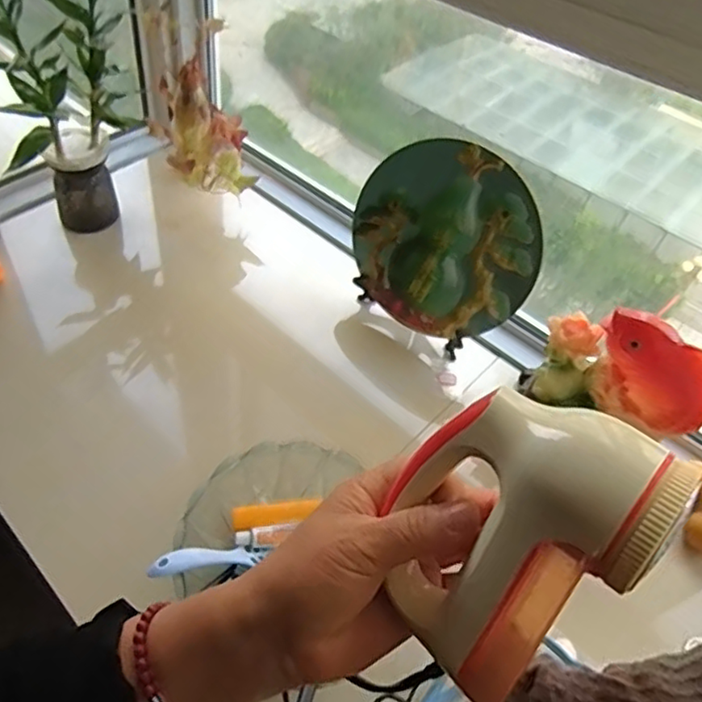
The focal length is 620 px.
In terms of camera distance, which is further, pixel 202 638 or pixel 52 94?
pixel 52 94

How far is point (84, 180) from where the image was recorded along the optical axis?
0.992m

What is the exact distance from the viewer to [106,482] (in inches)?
41.33

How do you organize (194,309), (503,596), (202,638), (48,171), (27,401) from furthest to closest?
(194,309)
(48,171)
(27,401)
(202,638)
(503,596)

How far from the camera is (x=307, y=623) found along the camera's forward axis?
11.36 inches

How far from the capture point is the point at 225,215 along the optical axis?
4.340ft

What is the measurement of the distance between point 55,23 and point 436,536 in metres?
0.882

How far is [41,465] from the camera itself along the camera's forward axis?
1.006 metres

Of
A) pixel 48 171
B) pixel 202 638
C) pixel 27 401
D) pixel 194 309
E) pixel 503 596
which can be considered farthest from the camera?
pixel 194 309

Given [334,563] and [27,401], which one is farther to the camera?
[27,401]

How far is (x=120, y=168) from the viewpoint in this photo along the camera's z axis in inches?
45.79

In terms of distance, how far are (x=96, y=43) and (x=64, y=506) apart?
0.745 m

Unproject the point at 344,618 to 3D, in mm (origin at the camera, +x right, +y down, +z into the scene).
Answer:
(-4, 120, 289)

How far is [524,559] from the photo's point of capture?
259mm

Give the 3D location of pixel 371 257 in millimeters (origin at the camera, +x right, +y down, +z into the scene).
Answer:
(31, -148, 975)

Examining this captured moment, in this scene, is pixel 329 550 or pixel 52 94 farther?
pixel 52 94

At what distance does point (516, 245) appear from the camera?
2.800 feet

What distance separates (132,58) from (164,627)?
1067 millimetres

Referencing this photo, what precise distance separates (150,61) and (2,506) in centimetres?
82.3

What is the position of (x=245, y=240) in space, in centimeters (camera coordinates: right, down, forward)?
(-21.5, -22.6, 123.0)

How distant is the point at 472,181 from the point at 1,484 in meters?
0.872

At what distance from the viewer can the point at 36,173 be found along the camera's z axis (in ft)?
3.573

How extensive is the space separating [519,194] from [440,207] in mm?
110
